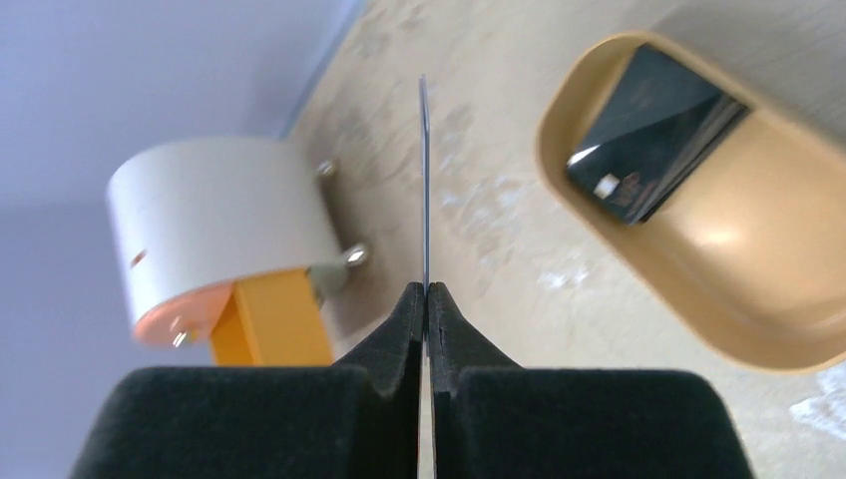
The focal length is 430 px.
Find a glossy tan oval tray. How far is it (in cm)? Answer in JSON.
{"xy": [735, 251], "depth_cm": 23.6}
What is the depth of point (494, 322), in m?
0.394
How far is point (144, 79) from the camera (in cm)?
50.2
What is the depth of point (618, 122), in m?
0.247
